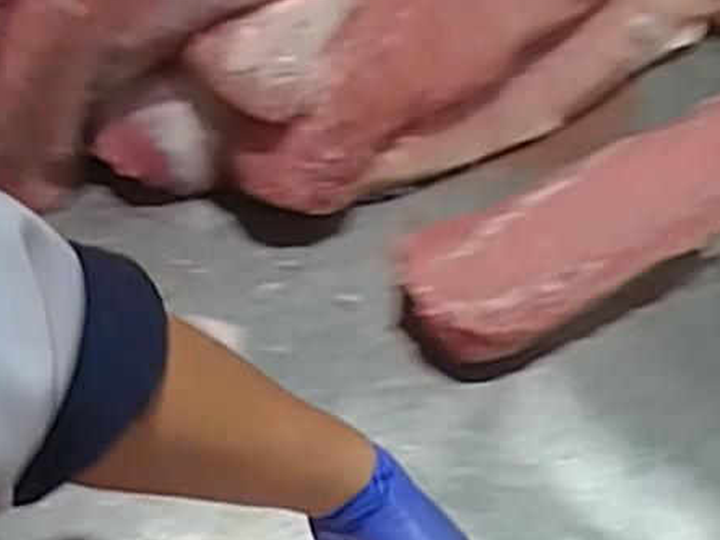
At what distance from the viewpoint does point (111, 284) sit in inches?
17.26

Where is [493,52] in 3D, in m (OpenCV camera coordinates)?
(0.114, -0.185, 0.832)

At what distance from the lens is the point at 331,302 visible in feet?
2.538

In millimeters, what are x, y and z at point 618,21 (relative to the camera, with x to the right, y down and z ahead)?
(245, -235, 920)

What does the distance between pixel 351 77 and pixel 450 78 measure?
0.095 meters

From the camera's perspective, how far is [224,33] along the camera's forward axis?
0.753 metres

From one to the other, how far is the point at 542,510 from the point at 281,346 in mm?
230

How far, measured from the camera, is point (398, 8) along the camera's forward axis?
2.616 ft

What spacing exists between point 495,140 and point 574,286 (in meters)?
0.198

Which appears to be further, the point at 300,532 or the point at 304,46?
the point at 304,46

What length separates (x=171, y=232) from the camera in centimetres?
82.3

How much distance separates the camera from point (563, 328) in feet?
2.521

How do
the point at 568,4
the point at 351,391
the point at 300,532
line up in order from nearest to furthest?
the point at 300,532, the point at 351,391, the point at 568,4

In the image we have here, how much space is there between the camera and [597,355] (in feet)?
2.469

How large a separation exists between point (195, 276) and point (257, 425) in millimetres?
338

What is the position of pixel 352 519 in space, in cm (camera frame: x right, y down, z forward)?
(-0.4, 13.6, 53.7)

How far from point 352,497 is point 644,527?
0.790ft

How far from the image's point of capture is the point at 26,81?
750mm

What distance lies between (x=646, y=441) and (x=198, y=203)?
40.9 cm

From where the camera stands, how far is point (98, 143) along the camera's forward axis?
0.825 metres

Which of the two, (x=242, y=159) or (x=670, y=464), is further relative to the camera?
(x=242, y=159)

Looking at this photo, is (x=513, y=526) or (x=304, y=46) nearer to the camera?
(x=513, y=526)

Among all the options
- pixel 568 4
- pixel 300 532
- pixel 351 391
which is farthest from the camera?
pixel 568 4
